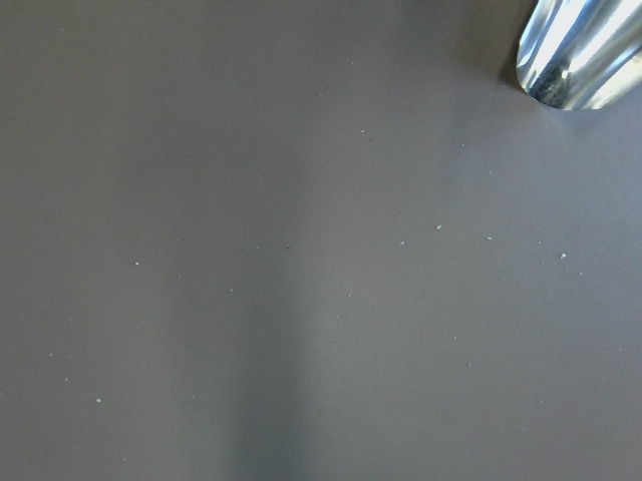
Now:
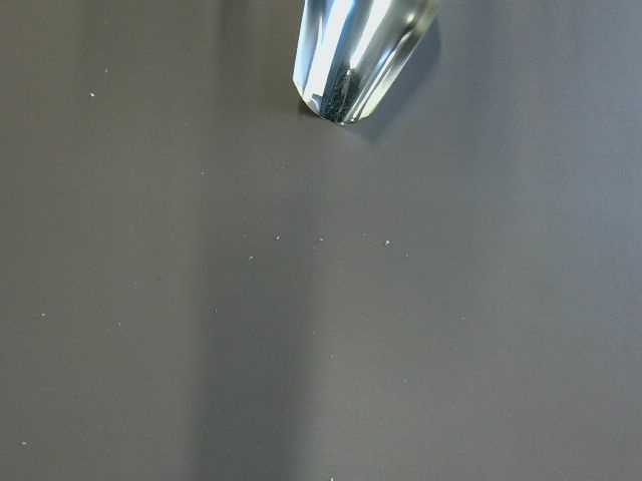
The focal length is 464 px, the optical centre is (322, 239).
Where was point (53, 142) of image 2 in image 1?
[175, 50]
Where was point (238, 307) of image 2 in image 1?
[376, 295]
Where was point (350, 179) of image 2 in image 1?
[540, 176]
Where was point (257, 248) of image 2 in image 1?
[412, 233]
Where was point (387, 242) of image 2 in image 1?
[563, 255]
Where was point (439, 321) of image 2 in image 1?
[595, 349]
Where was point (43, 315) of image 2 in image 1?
[140, 262]
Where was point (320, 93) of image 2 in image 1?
[540, 70]
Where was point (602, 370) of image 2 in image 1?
out of view
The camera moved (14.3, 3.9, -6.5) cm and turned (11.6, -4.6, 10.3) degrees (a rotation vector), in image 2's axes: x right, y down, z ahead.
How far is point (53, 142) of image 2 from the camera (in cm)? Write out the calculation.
In image 1: (175, 50)
Lens distortion: small
Corrected for the turn = (175, 50) rotated by (-11.6, 4.6, -10.3) degrees = (201, 178)
Shift in x = 201 - 53 = 148 px
Pixels from centre = 201 - 322 = -121 px
Depth = (focal length * move right - pixels from centre * move ahead) / shift = (464 * 14.3 - (-121) * (-6.5)) / 148 = (6635.2 - 786.5) / 148 = 5848.7 / 148 = 39.5 cm
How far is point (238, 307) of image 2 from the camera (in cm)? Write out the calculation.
In image 1: (376, 295)
Lens distortion: small
Corrected for the turn = (376, 295) rotated by (-11.6, 4.6, -10.3) degrees = (436, 380)
Shift in x = 436 - 238 = 198 px
Pixels from centre = 436 - 322 = 114 px
Depth = (focal length * move right - pixels from centre * move ahead) / shift = (464 * 14.3 - 114 * (-6.5)) / 198 = (6635.2 - (-741)) / 198 = 7376.2 / 198 = 37.3 cm
